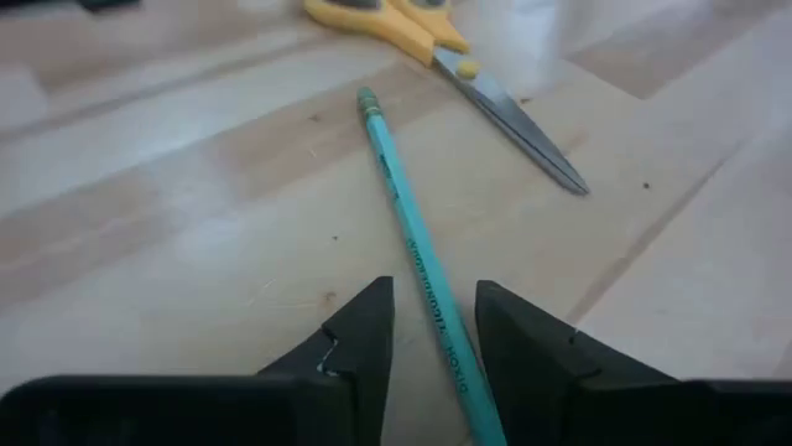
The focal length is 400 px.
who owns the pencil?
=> Can't tell from the photo.
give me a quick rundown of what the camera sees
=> A teal pencil with an eraser end lies on a light wood surface, running down between two black gripper fingers. Scissors with yellow handles sit near the top, with the blades pointing down to the right.
to point at the teal pencil at pixel (x=415, y=248) how must the gripper move in left right and up down
Answer in a sentence.
=> Correction is 0.6 cm to the left and 1.1 cm up.
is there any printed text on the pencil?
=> Yes, there's dark lettering along its side.
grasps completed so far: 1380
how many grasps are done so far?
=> 1380 grasps.
